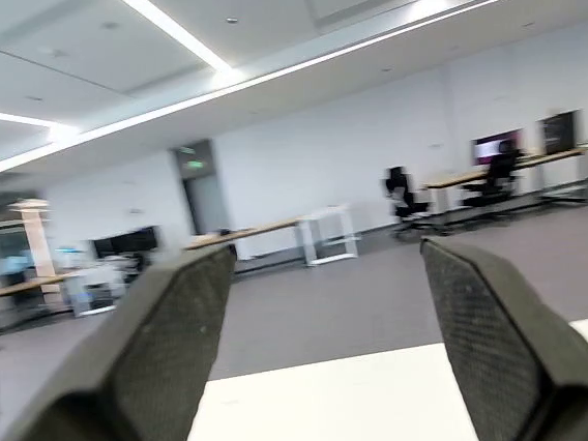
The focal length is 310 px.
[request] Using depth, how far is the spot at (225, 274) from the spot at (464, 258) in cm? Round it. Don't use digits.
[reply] six centimetres
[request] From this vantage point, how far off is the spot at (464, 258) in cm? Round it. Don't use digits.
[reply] seven centimetres
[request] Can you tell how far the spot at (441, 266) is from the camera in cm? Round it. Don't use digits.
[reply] eight centimetres
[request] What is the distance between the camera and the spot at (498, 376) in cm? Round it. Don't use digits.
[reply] six centimetres
